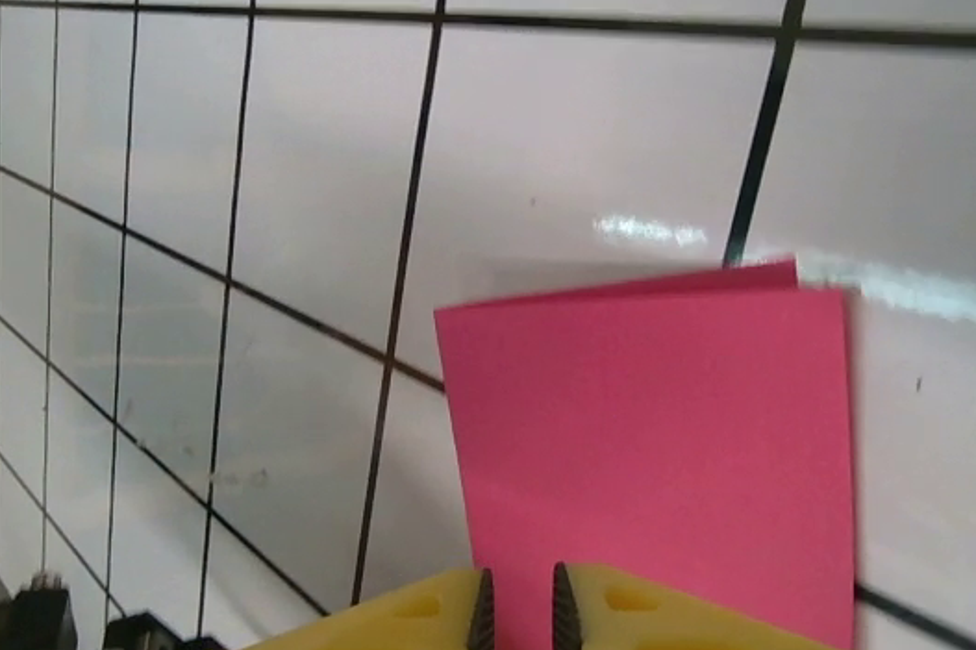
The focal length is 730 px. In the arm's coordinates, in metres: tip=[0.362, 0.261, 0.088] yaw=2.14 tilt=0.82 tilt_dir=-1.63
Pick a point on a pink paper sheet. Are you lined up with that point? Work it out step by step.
Pink paper sheet: pixel (650, 432)
Going straight down, the gripper lands at: (762, 491)
Offset right in the image ≈ -0.025 m
Offset up in the image ≈ 0.010 m
Image right, in the arm's axes = (cos(yaw), sin(yaw)) = (cos(2.14), sin(2.14)) = (-0.539, 0.842)
Image up, in the arm's axes = (-sin(yaw), cos(yaw)) = (-0.842, -0.539)
Move = offset right * image right + offset up * image up = -0.025 * (-0.539, 0.842) + 0.010 * (-0.842, -0.539) = (0.005, -0.026) m
Target = tip + move = (0.362, 0.261) + (0.005, -0.026) = (0.367, 0.235) m
Distance to move = sqrt(0.005^2 + (-0.026)^2) = 0.026 m
Lined up (within 0.02 m)? 0.026 >= 0.02, so no
